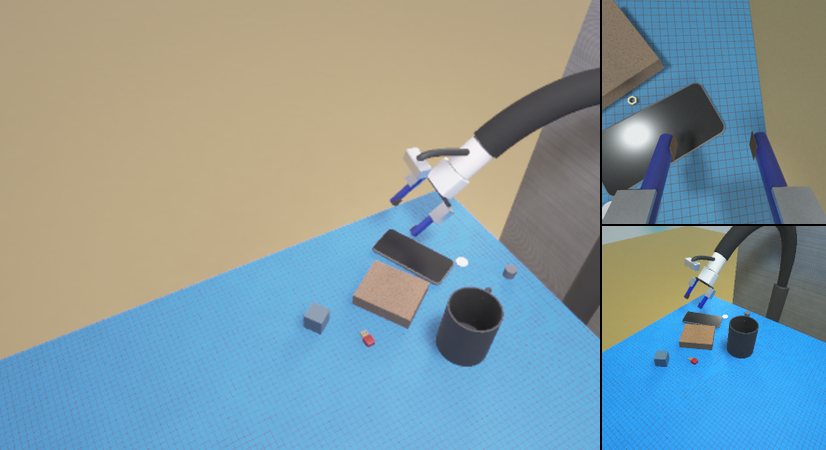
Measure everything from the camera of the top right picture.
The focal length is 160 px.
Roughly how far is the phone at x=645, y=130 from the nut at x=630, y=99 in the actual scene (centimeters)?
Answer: 4.3 centimeters.
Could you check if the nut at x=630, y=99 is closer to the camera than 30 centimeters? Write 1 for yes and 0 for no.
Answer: 1
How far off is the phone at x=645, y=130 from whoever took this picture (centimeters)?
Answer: 18.2 centimeters.
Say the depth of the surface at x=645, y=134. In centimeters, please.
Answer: 18.2 centimeters.
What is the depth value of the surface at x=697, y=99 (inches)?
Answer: 7.6 inches.
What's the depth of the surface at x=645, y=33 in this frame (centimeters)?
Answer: 20.3 centimeters.
